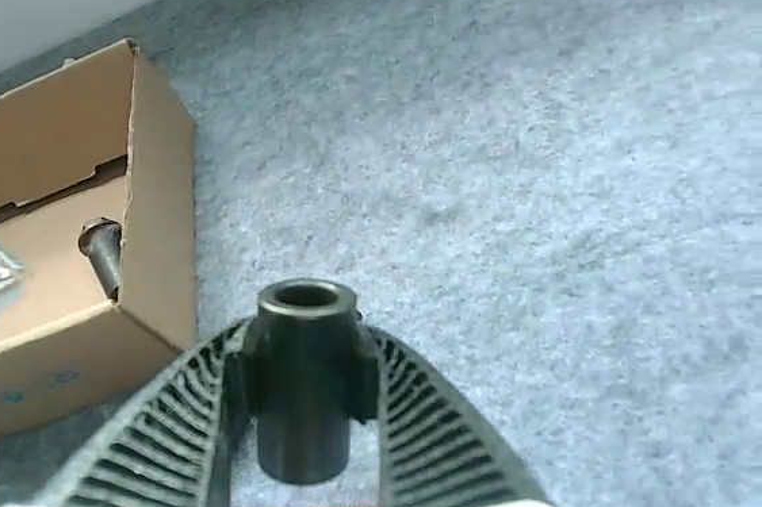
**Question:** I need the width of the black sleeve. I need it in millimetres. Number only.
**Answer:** 23

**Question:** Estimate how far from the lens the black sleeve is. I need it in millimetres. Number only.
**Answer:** 104

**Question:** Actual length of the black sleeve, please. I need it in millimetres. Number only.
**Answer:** 37

